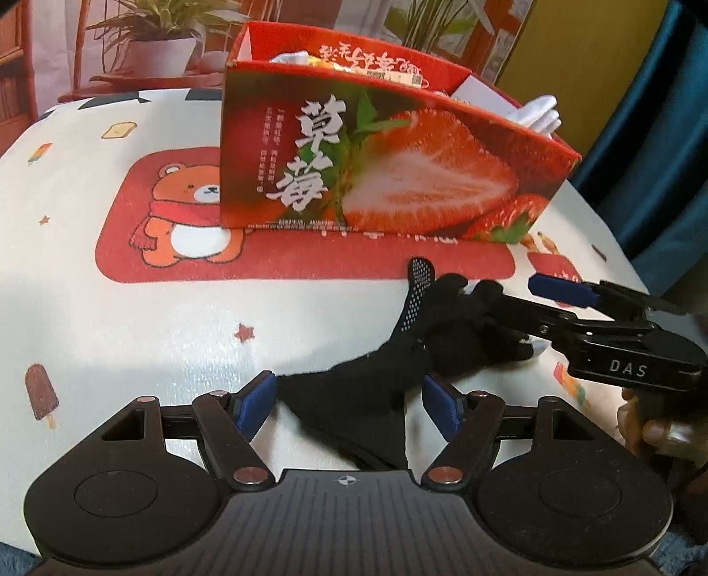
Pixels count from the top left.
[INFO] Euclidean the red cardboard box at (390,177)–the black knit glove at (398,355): 4.8 in
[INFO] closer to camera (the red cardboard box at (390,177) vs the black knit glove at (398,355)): The black knit glove
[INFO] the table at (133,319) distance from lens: 6.6 in
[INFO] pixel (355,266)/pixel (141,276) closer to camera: Pixel (141,276)
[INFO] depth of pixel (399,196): 9.3 in
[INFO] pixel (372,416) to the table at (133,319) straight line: 5.8 in
